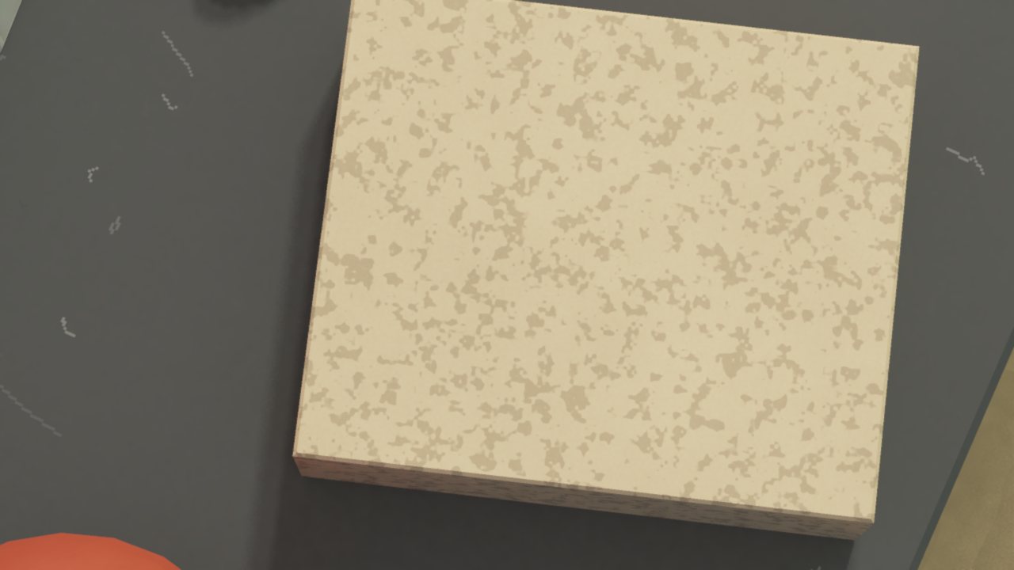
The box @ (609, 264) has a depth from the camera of 68.4 cm.
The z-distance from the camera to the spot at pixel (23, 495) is 71.0 cm.
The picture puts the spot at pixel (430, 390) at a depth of 67.9 cm.
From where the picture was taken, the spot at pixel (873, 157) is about 68.9 cm away.
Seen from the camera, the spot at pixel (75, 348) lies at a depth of 71.6 cm.
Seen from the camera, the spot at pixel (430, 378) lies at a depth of 67.9 cm.
